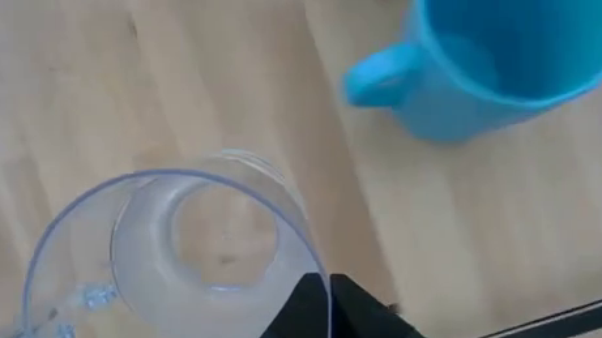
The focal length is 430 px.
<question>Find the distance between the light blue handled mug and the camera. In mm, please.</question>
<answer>248 millimetres</answer>
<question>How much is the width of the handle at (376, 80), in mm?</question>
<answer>35 millimetres</answer>
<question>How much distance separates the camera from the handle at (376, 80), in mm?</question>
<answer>190 millimetres</answer>
